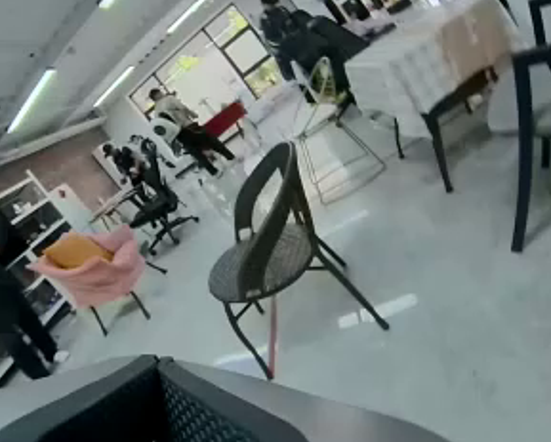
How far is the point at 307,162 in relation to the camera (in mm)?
2466

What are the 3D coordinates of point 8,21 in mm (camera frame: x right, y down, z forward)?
(-2271, -1930, 1531)

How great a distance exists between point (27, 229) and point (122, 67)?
3356 millimetres

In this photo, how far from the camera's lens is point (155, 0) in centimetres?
354.3

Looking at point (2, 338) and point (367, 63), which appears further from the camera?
point (2, 338)

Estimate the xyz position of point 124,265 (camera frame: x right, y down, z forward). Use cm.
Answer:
(-103.4, 33.3, 182.1)

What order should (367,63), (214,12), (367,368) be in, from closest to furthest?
(367,368) → (367,63) → (214,12)

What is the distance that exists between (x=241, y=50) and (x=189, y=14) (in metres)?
1.148

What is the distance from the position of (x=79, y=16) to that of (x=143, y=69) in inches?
97.79

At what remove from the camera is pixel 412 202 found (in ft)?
4.891

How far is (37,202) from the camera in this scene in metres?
3.173

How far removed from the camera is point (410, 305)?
1070 mm

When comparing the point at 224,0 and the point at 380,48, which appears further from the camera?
the point at 224,0

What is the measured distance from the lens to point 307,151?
285.0cm

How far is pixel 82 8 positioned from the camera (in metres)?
2.233

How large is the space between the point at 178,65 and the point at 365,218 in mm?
4837

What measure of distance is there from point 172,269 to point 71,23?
9.920ft

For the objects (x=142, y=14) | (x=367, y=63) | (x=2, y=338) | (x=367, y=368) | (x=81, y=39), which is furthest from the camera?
(x=142, y=14)

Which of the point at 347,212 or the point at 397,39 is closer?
the point at 397,39

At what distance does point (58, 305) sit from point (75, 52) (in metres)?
3.585

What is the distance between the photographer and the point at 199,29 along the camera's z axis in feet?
15.234

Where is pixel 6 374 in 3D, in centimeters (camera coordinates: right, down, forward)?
(-277.8, 183.3, 203.5)

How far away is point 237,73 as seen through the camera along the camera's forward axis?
501.7cm
